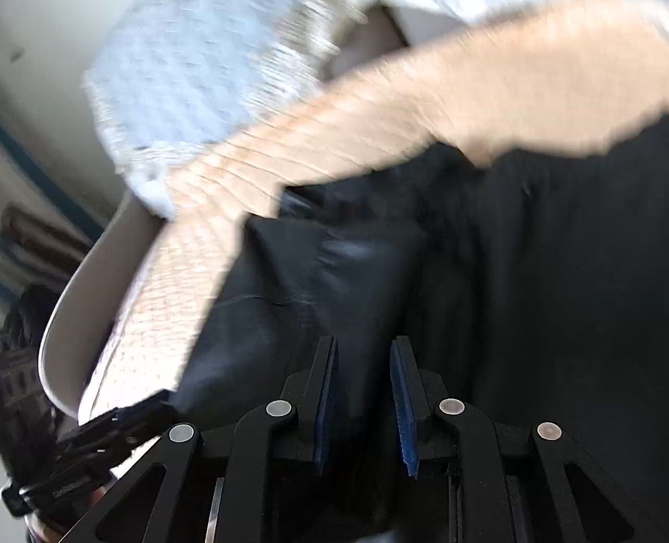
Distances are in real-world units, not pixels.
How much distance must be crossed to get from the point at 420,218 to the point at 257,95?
41.2 centimetres

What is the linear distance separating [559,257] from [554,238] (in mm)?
12

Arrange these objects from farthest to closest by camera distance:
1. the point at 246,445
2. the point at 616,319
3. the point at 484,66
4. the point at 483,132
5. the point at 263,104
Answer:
the point at 263,104 → the point at 484,66 → the point at 483,132 → the point at 616,319 → the point at 246,445

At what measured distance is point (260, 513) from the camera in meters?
0.04

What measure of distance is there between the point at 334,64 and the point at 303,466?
0.50 metres

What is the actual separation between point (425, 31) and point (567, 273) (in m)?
0.43

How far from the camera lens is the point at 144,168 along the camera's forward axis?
65.3 cm

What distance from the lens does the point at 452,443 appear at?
0.07 m

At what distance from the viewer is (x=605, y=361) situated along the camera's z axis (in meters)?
0.10

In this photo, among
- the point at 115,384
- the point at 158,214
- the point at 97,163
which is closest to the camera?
the point at 115,384

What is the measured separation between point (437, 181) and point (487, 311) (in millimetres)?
117

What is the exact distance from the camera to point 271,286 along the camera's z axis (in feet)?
0.68

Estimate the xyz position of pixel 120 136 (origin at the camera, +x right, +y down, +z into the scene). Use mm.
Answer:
(-542, -330, 621)

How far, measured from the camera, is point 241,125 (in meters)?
0.52

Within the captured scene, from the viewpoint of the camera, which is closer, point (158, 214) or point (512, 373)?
point (512, 373)

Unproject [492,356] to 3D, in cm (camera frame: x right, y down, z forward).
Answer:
(7.0, 3.9, 12.9)

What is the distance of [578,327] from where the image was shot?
112mm

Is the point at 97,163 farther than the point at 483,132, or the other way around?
the point at 97,163

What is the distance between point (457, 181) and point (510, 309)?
0.375 feet

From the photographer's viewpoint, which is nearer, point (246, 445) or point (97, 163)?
point (246, 445)

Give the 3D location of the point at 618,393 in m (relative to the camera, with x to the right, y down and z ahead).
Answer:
(0.115, 0.052, 0.086)

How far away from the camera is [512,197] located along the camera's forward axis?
0.524ft

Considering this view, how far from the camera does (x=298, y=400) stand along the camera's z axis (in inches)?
3.29
